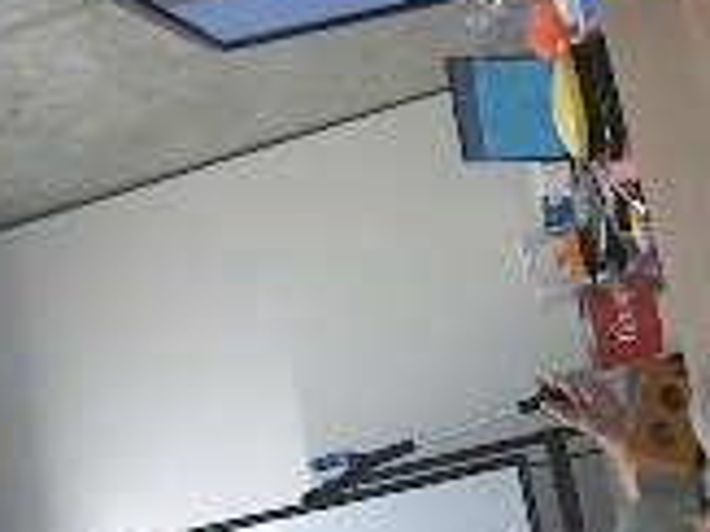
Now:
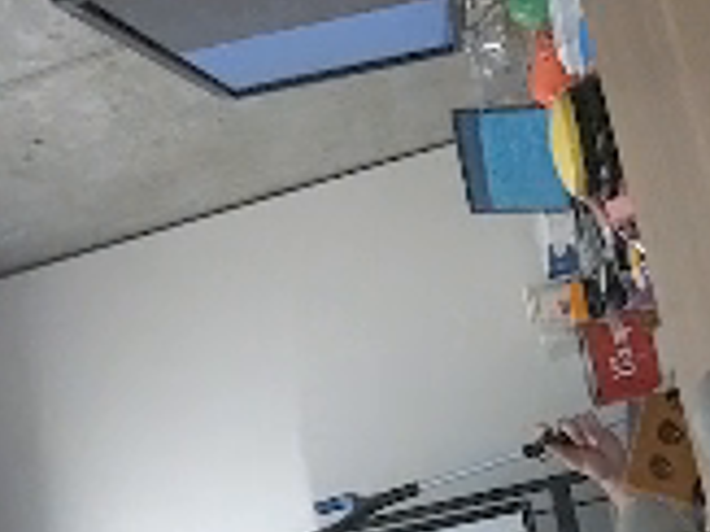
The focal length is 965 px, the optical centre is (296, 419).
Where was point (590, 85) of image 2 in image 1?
[593, 43]
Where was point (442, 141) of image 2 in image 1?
[435, 89]
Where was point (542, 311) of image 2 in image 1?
[537, 264]
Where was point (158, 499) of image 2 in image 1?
[153, 457]
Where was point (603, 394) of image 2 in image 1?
[603, 358]
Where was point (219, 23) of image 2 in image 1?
out of view
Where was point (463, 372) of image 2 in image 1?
[458, 325]
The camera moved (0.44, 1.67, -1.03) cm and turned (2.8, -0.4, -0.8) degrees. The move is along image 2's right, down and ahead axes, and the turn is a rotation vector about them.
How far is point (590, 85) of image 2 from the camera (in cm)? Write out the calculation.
Match in image 1: (593, 43)
Lens distortion: small, but non-square pixels can throw off triangulation
Estimated depth ≈ 67.7 cm
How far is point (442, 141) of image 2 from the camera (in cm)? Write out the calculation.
Match in image 1: (435, 89)
Lens distortion: small, but non-square pixels can throw off triangulation
Estimated depth ≈ 241.6 cm
